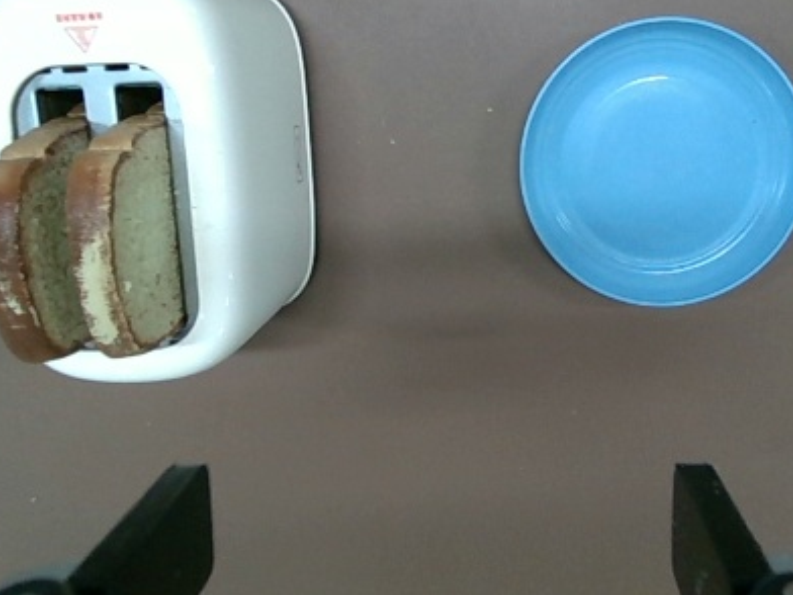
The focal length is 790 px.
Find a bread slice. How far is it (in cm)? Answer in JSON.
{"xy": [17, 211], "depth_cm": 33.7}
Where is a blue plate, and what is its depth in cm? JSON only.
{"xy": [664, 156], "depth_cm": 55.0}
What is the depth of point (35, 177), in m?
0.35
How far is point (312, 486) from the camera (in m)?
0.60
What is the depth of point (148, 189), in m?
0.38
